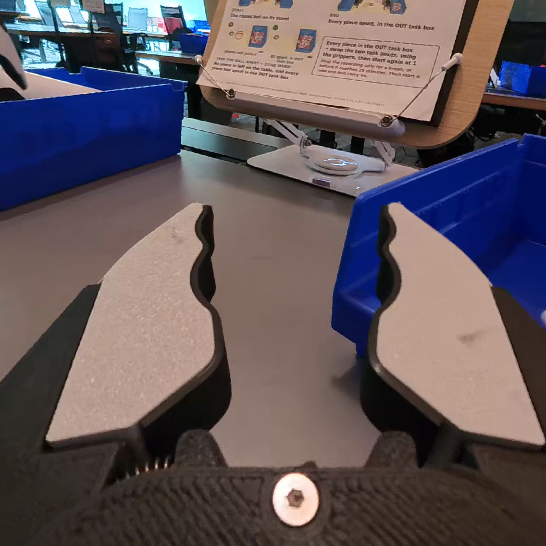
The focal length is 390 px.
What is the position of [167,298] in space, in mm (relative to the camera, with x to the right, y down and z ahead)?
(-23, 5, 89)

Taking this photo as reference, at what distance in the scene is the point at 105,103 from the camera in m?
0.427

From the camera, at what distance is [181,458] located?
6.2 cm

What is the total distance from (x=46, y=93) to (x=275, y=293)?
0.444 meters

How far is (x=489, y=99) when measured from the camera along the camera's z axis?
1.308 m

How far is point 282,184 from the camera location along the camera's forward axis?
49.1cm

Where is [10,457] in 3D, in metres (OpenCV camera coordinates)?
(-0.039, 0.027, 0.064)

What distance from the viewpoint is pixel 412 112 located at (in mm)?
354

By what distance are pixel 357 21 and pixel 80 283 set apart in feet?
1.222

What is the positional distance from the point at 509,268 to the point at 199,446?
34.8 cm

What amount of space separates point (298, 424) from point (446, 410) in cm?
14.9

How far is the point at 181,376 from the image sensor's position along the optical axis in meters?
0.073

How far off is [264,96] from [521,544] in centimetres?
43.9

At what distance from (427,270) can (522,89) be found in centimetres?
174.0

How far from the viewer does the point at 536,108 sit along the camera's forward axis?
125.3 cm

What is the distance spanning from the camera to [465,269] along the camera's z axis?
0.093m

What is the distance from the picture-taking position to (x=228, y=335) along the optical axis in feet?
0.841

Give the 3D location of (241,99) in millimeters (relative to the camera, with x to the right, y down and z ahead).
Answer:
(-35, -205, 430)
